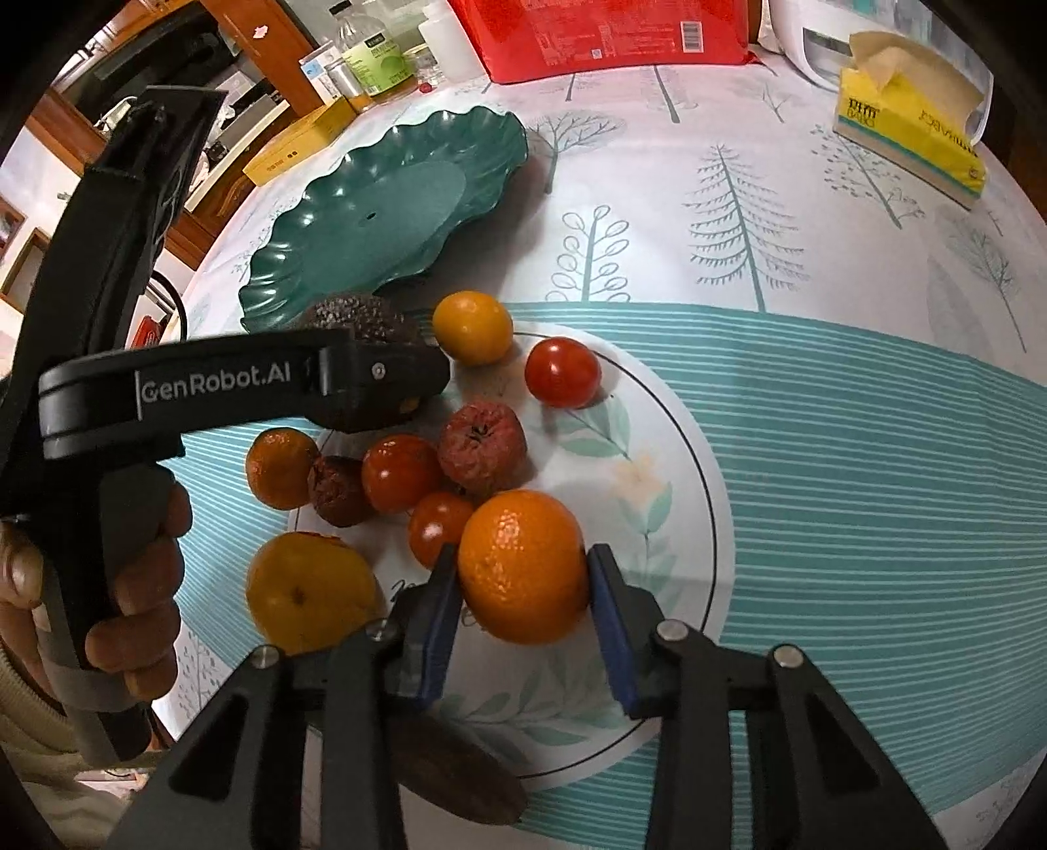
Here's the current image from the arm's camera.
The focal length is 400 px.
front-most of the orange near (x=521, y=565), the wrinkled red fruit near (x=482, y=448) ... the orange
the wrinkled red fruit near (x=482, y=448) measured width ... 3.2 centimetres
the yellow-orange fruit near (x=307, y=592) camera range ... 11.8 centimetres
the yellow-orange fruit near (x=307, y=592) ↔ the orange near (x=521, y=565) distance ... 7.9 centimetres
